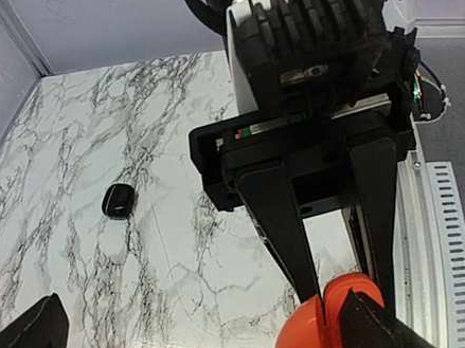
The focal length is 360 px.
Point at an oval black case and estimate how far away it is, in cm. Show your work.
Location: (118, 201)
Edges: (115, 219), (123, 183)
Size in pixels = sqrt((123 - 115)^2 + (219 - 183)^2) = 37 px
Actual size: about 5.4 cm
Depth = focal length * actual size / size in pixels = 360 * 5.4 / 37 = 52.5 cm
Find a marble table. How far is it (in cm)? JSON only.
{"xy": [100, 115], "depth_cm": 66.0}
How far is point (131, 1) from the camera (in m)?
0.698
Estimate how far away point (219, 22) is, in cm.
18.5
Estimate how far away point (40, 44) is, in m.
0.823
